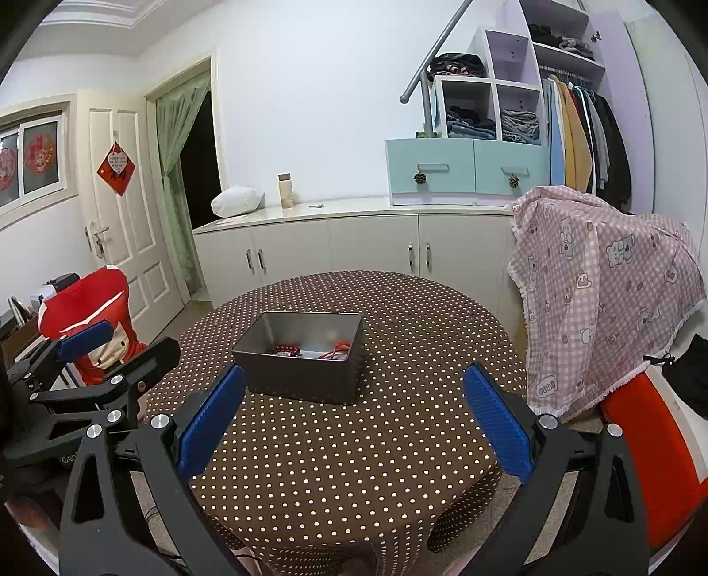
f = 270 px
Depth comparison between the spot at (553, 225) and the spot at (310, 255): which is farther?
spot at (310, 255)
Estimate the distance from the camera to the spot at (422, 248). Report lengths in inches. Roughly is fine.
42
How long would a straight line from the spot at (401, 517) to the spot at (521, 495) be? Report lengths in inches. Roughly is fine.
7
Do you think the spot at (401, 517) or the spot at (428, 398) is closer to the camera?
spot at (401, 517)
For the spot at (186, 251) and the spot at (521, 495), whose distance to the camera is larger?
spot at (186, 251)
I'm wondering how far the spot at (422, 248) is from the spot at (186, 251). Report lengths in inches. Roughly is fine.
85
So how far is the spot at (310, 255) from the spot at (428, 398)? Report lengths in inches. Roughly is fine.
39
